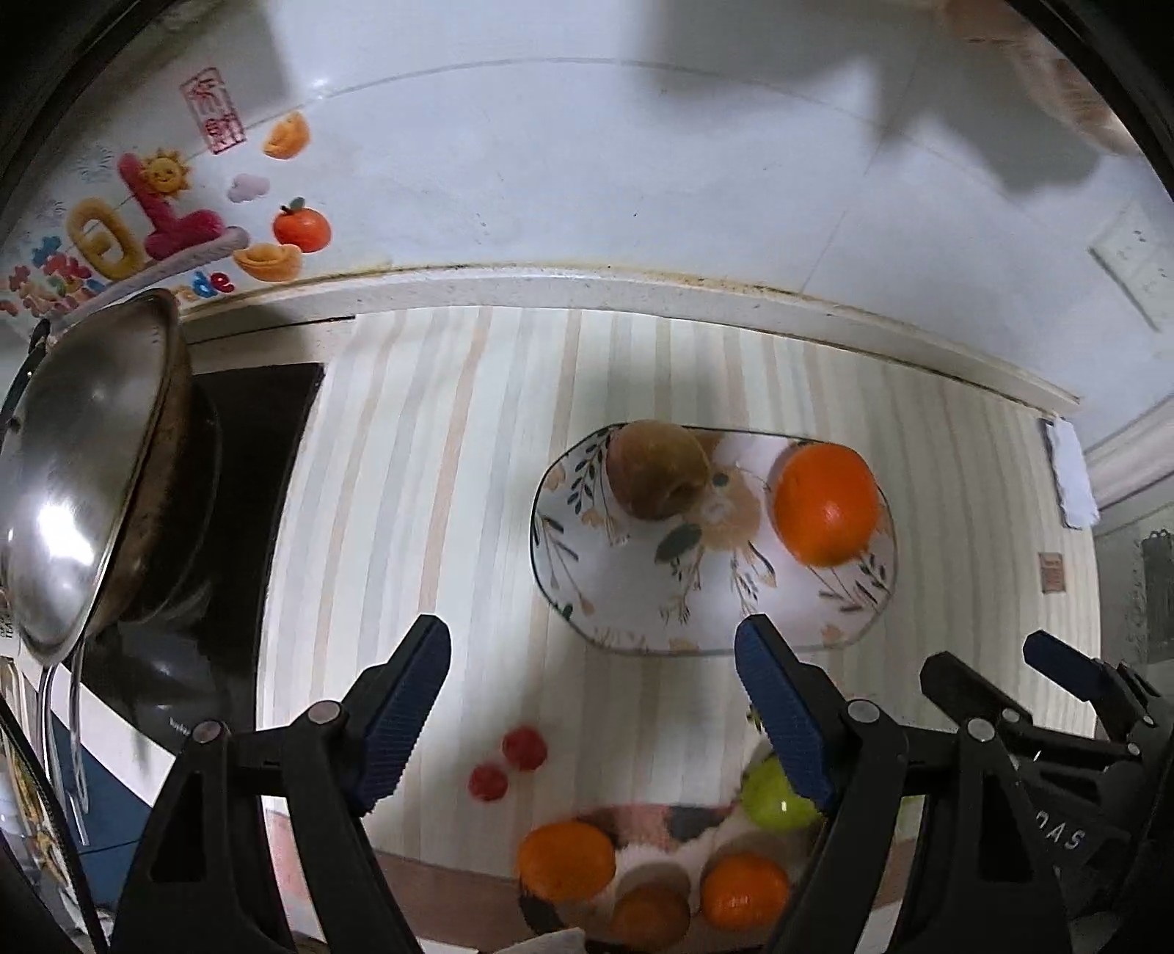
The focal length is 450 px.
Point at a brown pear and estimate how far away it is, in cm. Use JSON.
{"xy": [655, 470], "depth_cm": 26.4}
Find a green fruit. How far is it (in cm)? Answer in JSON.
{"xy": [771, 797], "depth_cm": 22.2}
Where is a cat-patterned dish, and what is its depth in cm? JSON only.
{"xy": [661, 823], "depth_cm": 25.3}
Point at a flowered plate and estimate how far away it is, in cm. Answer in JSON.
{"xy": [580, 602], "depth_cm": 28.5}
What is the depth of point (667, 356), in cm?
36.9
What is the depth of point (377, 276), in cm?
34.4
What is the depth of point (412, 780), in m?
0.26
